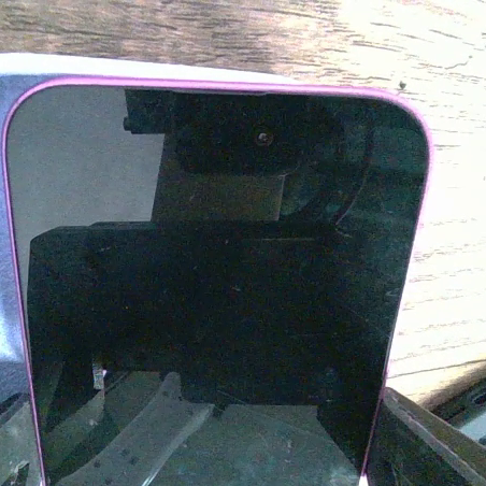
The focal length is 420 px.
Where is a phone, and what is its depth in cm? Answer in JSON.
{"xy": [213, 233], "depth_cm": 7.8}
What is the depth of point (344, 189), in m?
0.076
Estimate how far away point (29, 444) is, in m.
0.087
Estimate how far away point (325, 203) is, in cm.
7.7
